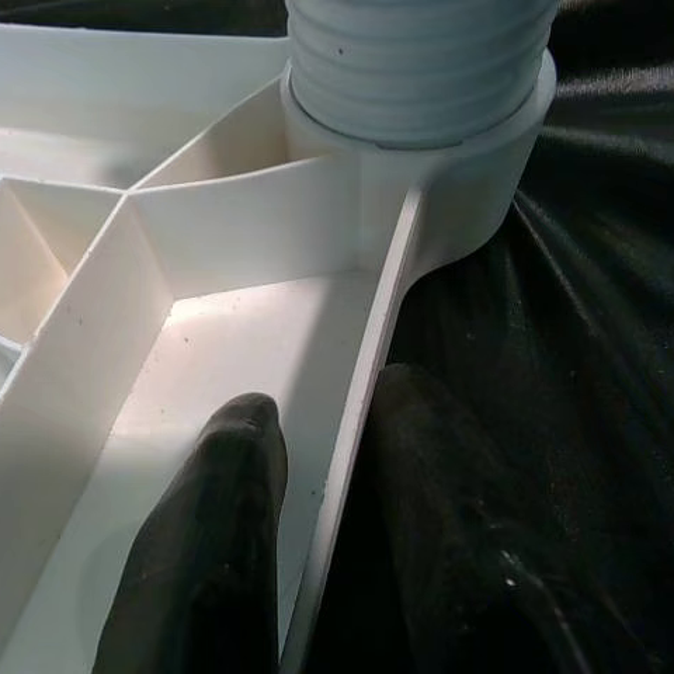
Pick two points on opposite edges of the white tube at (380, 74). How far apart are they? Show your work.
Physical size ≈ 4.6 cm
Edge pixels: (291, 74), (537, 74)
Size in pixels = 537 - 291 = 246 px
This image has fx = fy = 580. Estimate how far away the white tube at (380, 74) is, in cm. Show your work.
Distance = focal length · physical size / size in pixels = 580 · 4.6 / 246 = 10.8 cm
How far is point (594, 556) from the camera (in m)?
0.093
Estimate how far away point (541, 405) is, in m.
0.112
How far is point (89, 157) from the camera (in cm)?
19.0
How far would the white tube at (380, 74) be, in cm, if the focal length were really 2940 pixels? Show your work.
Distance = focal length · physical size / size in pixels = 2940 · 4.6 / 246 = 55.0 cm
